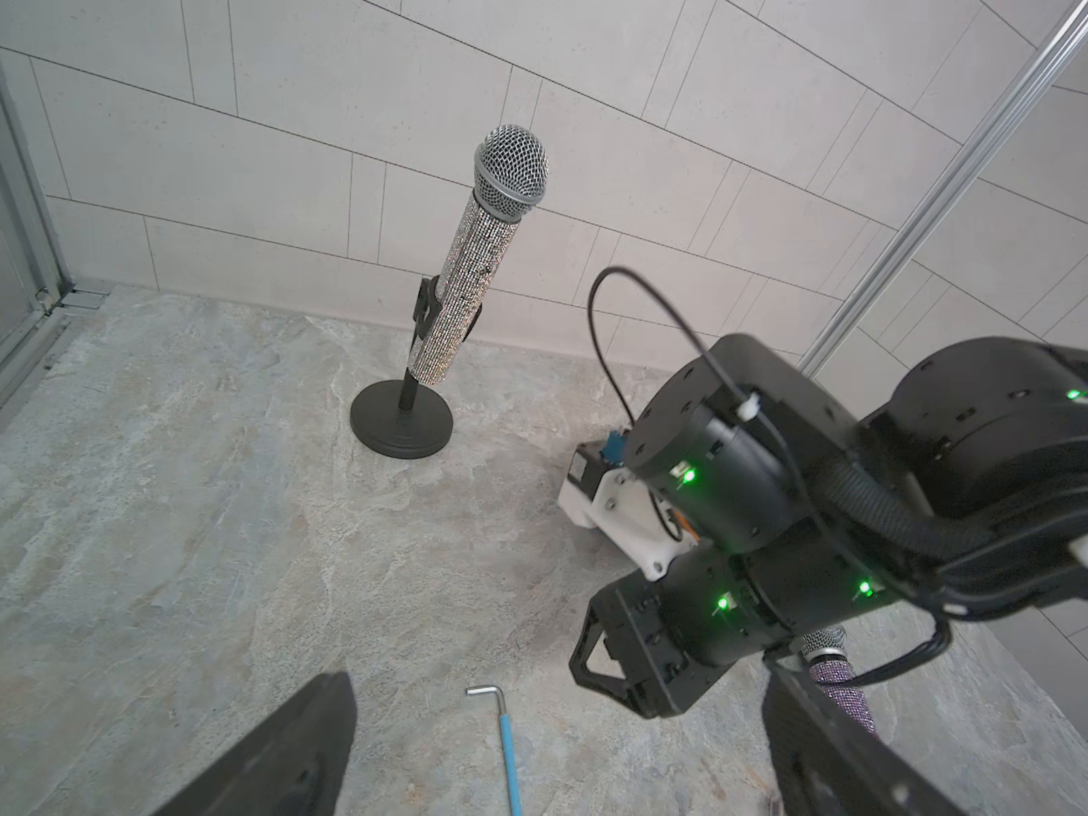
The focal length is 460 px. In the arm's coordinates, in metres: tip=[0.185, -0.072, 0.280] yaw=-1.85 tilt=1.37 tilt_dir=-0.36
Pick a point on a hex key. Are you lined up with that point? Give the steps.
Hex key: pixel (508, 742)
Going straight down, the gripper lands: below the image
Error right in the image ~ 0.052 m
Error up in the image ~ 0.074 m
Image right, in the arm's axes = (cos(yaw), sin(yaw)) = (cos(-1.85), sin(-1.85)) = (-0.276, -0.961)
Image up, in the arm's axes = (-sin(yaw), cos(yaw)) = (0.961, -0.276)
Move = error right * image right + error up * image up = 0.052 * (-0.276, -0.961) + 0.074 * (0.961, -0.276) = (0.057, -0.070) m
Goal = tip + move = (0.185, -0.072) + (0.057, -0.070) = (0.242, -0.142) m
Length of the move = sqrt(0.057**2 + (-0.070)**2) = 0.090 m
Lined up (within 0.02 m)? 0.090 >= 0.02, so no
